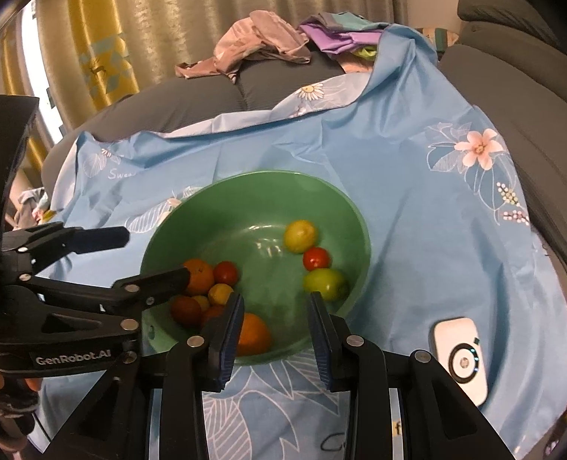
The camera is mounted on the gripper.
(1) Find the green fruit and give the pixel.
Solution: (325,284)
(2) Point to a green bowl.
Solution: (357,222)
(3) Distance, the small red tomato at (316,258) to point (141,151)? (Unit: centimetres) Number only.
Solution: 51.9
(4) is there a yellow-green fruit here
Answer yes or no.
Solution: Yes.
(5) what depth is point (152,152) at
(Unit: centimetres) Number only.
Solution: 49.3
